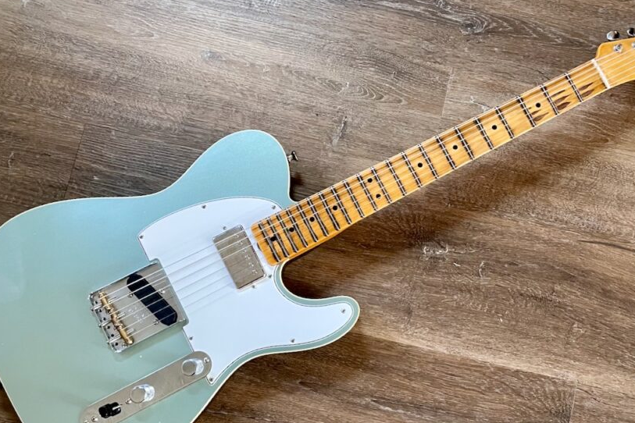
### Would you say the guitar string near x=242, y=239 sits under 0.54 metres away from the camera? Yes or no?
No

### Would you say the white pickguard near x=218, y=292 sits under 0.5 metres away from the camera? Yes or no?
No

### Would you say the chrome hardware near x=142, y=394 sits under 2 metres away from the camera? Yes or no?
Yes

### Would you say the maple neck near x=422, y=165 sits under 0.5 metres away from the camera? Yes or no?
No

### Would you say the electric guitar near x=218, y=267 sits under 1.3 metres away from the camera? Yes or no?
Yes

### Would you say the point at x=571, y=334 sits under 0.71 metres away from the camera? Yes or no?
No

